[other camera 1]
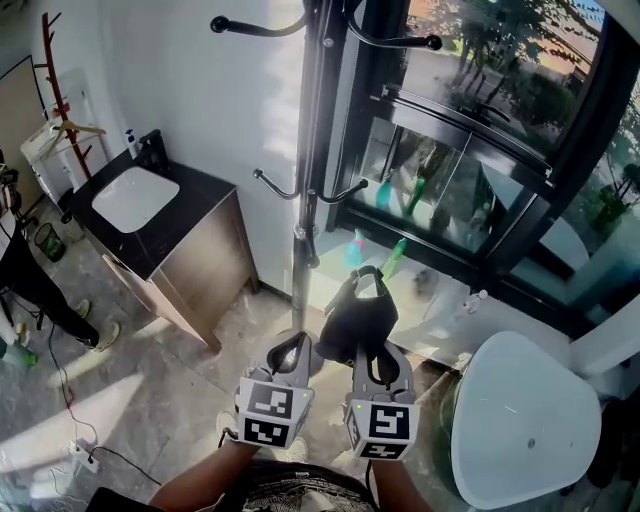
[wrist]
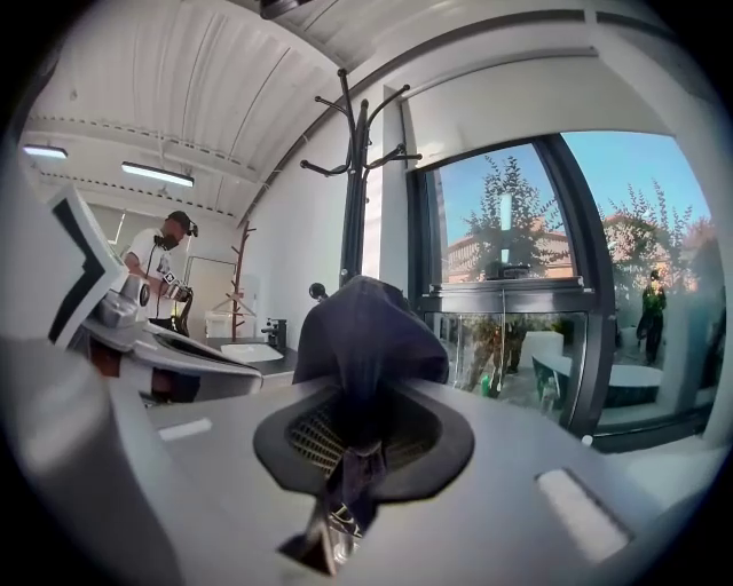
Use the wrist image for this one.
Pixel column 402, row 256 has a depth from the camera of 0.742 m.
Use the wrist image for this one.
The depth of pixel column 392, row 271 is 0.674 m.
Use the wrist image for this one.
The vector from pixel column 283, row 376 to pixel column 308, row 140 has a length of 2.133 m.
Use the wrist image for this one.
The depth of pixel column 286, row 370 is 0.635 m.
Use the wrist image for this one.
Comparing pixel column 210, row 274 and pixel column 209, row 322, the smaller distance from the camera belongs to pixel column 209, row 322.
